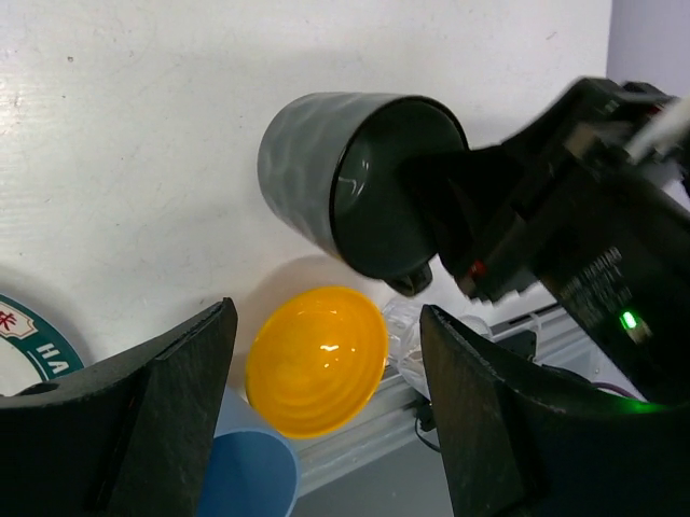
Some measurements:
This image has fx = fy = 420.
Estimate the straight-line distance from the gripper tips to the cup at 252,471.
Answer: 0.173 m
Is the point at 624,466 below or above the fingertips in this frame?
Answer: below
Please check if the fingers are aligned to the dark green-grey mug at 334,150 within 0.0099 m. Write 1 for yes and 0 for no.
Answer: 0
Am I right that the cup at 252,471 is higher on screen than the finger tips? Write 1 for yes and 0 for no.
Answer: 0
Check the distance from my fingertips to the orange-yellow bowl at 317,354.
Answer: 0.225 m
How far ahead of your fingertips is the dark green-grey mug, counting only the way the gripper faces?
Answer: 0.066 m
